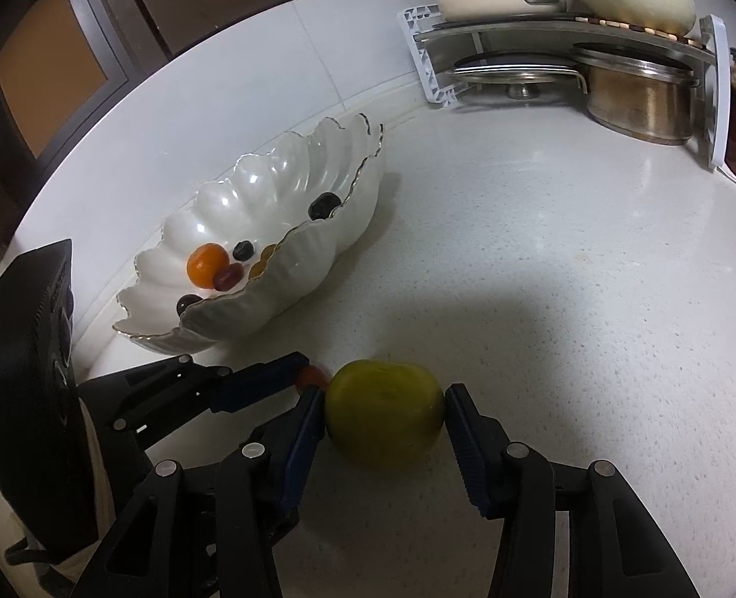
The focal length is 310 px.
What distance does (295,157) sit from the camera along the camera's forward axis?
1.050 feet

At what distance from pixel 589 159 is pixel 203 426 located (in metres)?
0.39

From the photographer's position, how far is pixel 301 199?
31.3 cm

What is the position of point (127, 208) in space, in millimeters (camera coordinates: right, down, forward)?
(-326, -124, 311)

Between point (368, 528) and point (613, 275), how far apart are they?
18.4cm

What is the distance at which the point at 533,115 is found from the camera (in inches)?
11.66

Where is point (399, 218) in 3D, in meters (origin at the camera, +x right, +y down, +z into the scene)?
(0.025, -0.065, 0.243)

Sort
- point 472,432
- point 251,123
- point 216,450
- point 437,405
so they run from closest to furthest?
1. point 472,432
2. point 437,405
3. point 216,450
4. point 251,123

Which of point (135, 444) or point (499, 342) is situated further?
point (499, 342)

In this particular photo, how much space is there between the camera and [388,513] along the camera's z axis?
111 millimetres

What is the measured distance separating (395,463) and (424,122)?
420mm

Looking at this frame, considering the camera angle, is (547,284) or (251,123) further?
(251,123)

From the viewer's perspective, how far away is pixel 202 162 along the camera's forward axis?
341 mm

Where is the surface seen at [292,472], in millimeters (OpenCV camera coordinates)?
(-21, 47, 73)

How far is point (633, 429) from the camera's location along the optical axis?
0.09 meters

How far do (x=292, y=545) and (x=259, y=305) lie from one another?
0.13 meters

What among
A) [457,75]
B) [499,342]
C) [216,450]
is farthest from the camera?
[457,75]

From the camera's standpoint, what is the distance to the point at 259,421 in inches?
6.60

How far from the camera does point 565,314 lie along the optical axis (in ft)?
0.45

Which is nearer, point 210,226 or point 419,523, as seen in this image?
point 419,523

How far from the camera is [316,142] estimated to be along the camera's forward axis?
301 millimetres

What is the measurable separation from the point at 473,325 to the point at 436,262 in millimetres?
55

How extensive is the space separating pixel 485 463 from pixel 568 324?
10.0cm
